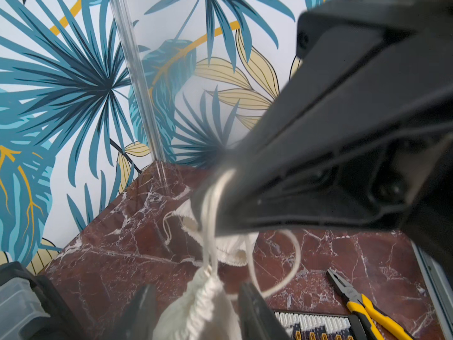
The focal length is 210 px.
Prompt: wrist cam: the yellow handle at column 397, row 333 above or below the jaws' center line, how far
Reply in plain English.
Response: The yellow handle at column 397, row 333 is 24.4 centimetres down.

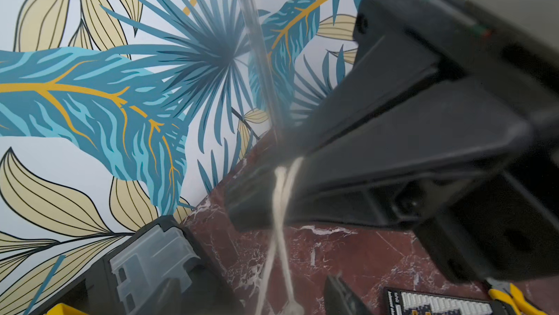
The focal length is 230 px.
Prompt: wrist cam: the yellow handle at column 496, row 294 above or below the jaws' center line, how far
Reply in plain English.
Response: The yellow handle at column 496, row 294 is 23.1 centimetres down.

